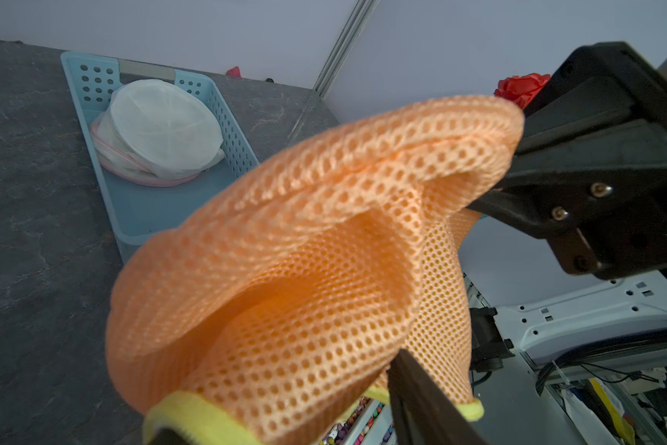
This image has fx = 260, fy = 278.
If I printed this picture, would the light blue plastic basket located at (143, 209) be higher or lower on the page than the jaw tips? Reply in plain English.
In the picture, the light blue plastic basket located at (143, 209) appears higher than the jaw tips.
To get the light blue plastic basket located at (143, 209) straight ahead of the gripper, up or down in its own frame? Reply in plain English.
Move down.
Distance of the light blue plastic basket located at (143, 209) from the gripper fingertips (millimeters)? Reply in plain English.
372 millimetres from the fingertips.
